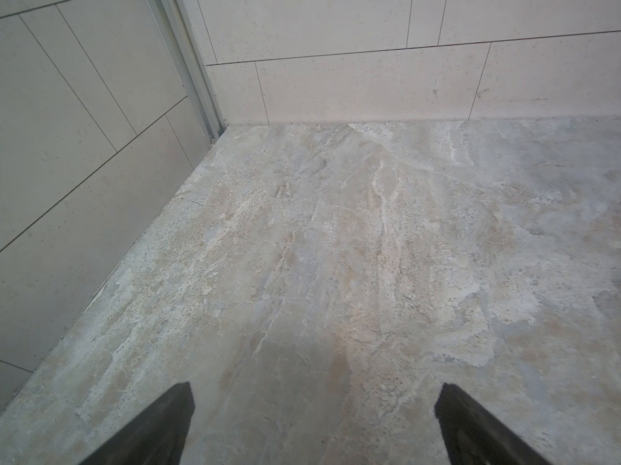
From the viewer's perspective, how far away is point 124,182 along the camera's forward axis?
1.036ft

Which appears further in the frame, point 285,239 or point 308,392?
point 285,239

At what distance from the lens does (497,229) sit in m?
0.21

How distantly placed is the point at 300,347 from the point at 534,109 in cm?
40.3

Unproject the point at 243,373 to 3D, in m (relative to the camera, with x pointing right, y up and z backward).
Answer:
(-0.044, -0.087, -0.171)

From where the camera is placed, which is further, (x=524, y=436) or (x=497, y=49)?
(x=497, y=49)

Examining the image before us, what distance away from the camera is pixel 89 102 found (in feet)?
0.92

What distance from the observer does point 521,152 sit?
0.908 ft

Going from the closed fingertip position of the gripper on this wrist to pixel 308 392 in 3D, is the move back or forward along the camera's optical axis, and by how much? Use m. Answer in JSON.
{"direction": "forward", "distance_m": 0.065}

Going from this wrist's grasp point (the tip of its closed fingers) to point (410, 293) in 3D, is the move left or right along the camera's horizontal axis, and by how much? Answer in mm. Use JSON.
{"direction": "right", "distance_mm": 72}

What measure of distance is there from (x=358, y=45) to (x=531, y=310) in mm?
334

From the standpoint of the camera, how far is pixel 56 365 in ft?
0.65

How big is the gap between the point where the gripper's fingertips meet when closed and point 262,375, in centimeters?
8.9

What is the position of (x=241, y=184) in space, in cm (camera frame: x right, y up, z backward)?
(-8.2, 5.2, -31.4)

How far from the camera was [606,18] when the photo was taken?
281 mm

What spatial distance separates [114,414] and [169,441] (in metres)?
0.13

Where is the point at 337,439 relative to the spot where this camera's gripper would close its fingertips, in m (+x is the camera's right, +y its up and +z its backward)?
(0.013, -0.053, -0.048)

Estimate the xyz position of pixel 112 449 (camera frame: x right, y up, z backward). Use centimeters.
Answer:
(-4.7, -4.9, -6.2)

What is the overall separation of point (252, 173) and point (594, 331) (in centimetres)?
32.6

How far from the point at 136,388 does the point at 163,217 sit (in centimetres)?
17.1

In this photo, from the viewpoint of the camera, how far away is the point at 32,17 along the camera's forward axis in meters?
0.24

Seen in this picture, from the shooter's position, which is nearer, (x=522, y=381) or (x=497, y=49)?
(x=522, y=381)

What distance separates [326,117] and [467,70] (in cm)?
19.3

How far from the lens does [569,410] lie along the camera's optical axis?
0.432 feet

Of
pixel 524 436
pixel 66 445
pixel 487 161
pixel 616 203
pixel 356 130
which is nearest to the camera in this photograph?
pixel 524 436

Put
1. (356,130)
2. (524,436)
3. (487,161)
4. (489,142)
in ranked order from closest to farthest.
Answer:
1. (524,436)
2. (487,161)
3. (489,142)
4. (356,130)

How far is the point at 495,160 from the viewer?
10.77 inches
